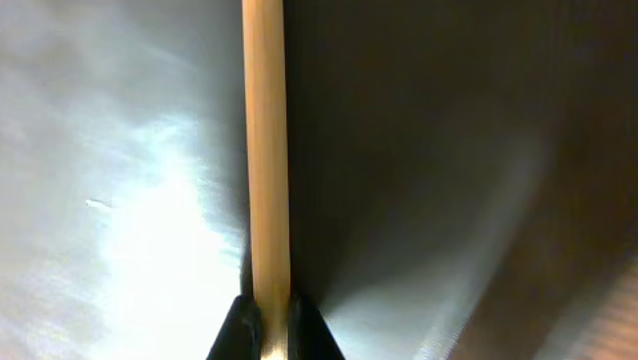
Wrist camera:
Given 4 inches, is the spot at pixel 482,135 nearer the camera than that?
yep
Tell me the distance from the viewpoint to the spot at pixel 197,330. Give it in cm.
10.3
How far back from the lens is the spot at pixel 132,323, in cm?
10.3
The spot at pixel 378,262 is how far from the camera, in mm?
93
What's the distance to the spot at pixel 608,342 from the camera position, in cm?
10.0
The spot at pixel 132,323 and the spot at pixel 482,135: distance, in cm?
9.0
